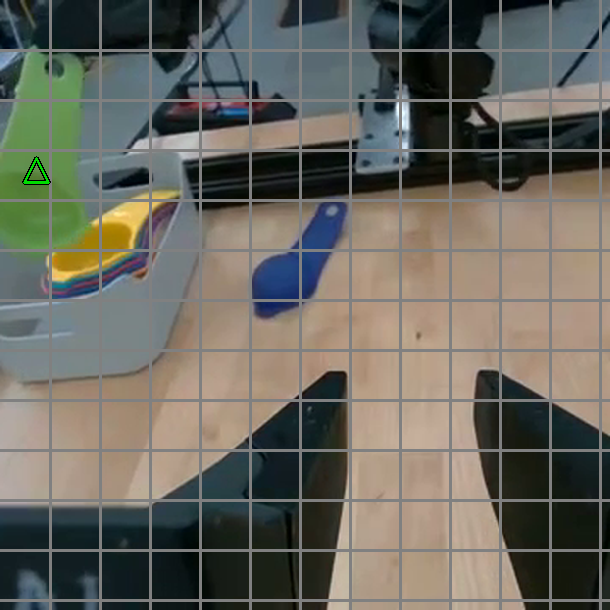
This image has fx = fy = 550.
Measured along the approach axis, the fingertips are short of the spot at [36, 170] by 236 mm.
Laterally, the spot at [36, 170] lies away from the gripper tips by 204 mm left.
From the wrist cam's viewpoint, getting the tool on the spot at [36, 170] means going up.
